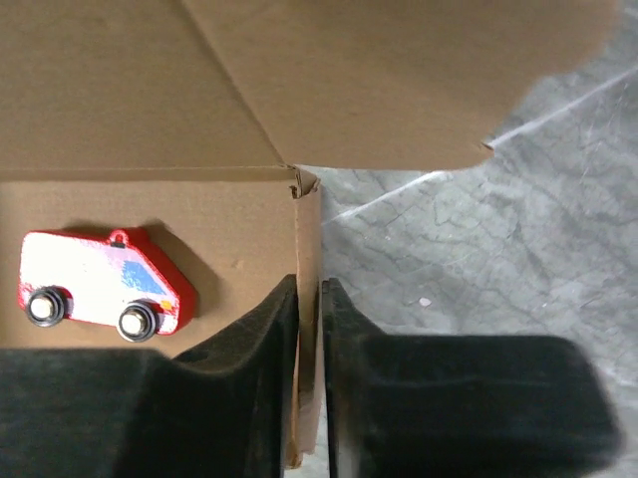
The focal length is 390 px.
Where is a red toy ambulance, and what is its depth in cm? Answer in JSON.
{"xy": [118, 281], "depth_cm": 15.6}
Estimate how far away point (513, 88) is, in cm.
15.3
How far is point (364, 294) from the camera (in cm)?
17.2
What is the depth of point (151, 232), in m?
0.17
